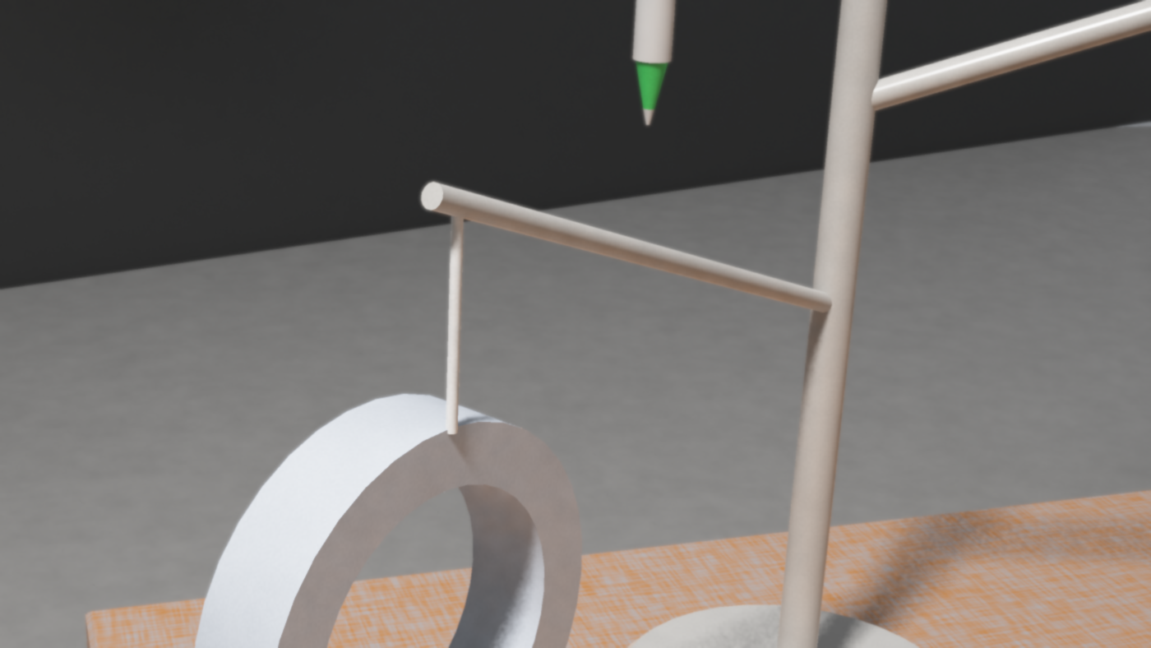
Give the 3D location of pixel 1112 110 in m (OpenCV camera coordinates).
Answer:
(1.723, -0.684, 5.398)

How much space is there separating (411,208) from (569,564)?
3488 millimetres

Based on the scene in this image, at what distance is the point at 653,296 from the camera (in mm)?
3512

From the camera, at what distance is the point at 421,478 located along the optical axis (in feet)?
1.226

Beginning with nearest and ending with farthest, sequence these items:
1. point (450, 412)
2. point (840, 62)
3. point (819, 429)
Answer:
point (450, 412)
point (840, 62)
point (819, 429)

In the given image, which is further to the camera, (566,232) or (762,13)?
(762,13)

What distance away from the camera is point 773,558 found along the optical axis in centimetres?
66.3

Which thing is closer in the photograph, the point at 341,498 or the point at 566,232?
the point at 341,498

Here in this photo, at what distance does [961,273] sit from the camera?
3.782 meters

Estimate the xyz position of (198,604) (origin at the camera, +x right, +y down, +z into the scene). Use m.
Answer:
(-0.136, 0.101, 0.606)

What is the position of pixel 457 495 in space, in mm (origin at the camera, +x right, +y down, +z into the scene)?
(-178, 259, 2541)

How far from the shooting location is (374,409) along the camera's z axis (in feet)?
1.268

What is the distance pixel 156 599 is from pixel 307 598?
6.327ft

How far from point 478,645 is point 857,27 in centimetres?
19.8

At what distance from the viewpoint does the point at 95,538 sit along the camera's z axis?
2349 mm

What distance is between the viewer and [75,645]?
6.809ft

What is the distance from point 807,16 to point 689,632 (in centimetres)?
403.6

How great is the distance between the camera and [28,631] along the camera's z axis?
2102 mm

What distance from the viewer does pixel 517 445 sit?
0.399 m

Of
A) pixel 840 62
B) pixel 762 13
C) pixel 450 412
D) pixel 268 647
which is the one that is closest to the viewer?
pixel 268 647

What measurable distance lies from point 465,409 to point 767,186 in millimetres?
4113

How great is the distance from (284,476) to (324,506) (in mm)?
16
